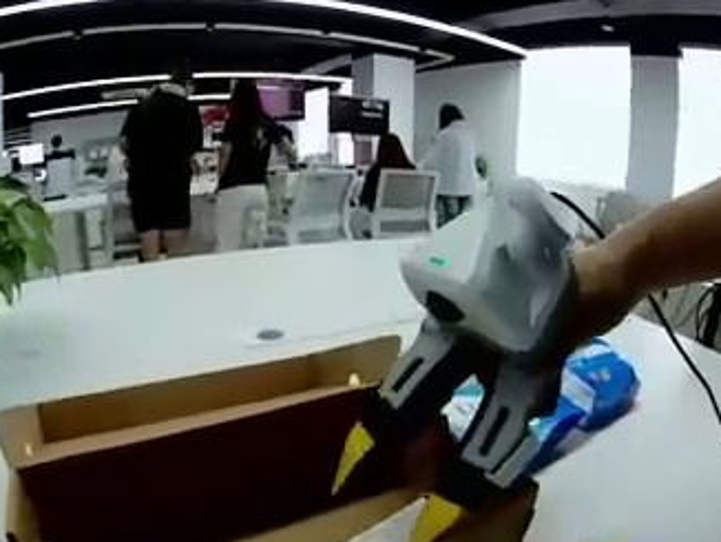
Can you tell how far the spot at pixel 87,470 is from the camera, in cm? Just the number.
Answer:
23.9
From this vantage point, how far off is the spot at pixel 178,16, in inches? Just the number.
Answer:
179.7
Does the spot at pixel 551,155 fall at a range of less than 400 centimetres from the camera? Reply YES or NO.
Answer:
NO
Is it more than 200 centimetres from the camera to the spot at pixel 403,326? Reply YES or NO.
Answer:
NO
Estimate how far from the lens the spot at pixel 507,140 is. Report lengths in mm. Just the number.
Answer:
6059
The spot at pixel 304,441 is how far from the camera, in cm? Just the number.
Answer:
32.5
